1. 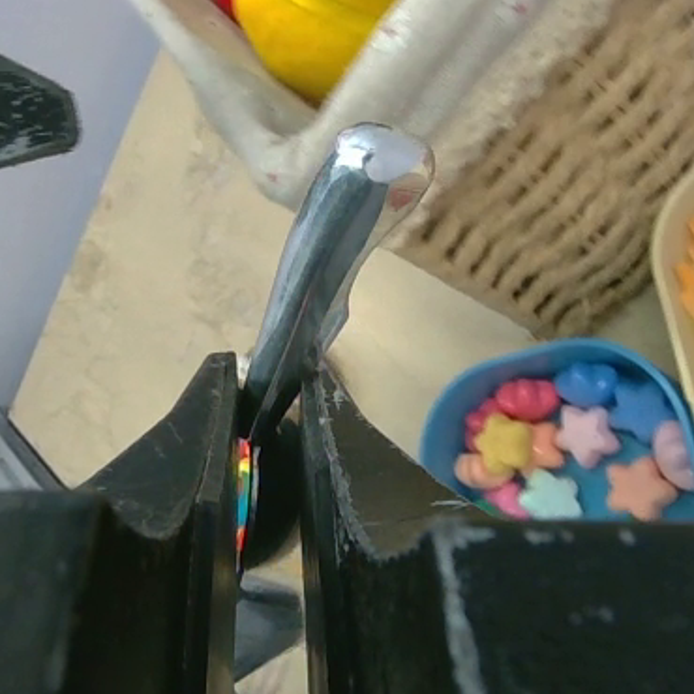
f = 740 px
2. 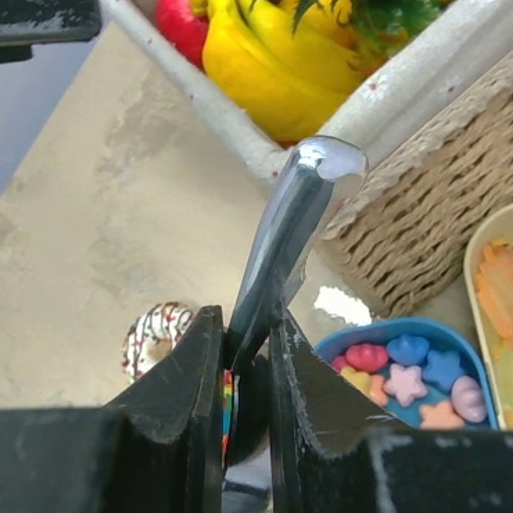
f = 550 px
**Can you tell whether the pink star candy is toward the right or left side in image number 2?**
right

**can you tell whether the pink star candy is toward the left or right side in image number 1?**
right

